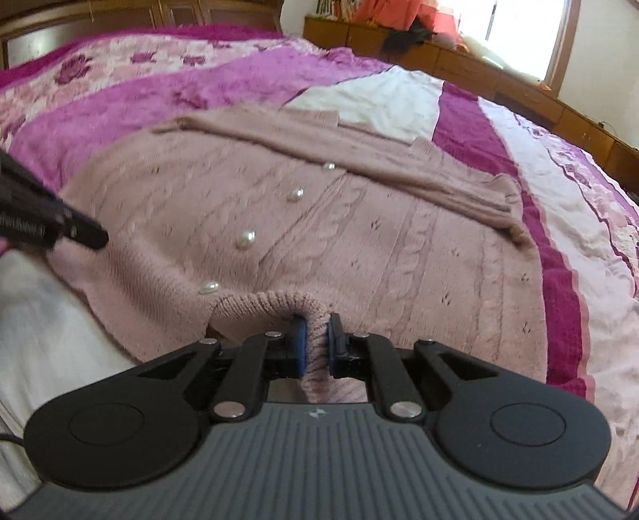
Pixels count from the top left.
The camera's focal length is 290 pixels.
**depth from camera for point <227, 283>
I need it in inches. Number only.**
7.7

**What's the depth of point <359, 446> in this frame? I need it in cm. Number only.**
4.6

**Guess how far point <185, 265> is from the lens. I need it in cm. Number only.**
20.0

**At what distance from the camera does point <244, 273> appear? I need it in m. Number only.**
0.201

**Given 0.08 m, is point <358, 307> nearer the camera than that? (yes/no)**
No

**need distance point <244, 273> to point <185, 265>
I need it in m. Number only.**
0.045

